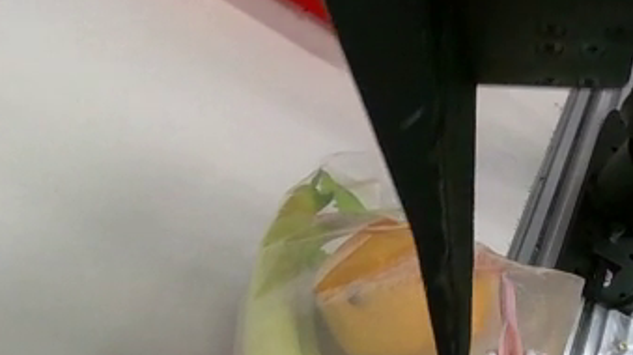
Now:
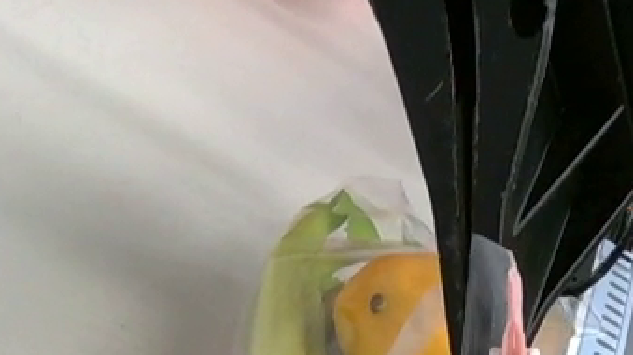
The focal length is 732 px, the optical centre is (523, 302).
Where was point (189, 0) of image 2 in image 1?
[253, 69]
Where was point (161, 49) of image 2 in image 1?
[229, 112]
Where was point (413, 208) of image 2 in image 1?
hidden
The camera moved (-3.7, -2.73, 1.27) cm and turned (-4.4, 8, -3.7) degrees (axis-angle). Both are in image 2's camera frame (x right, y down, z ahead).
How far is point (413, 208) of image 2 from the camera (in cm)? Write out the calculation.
Match in image 1: hidden, so can't triangulate
Depth by eye: about 49.9 cm
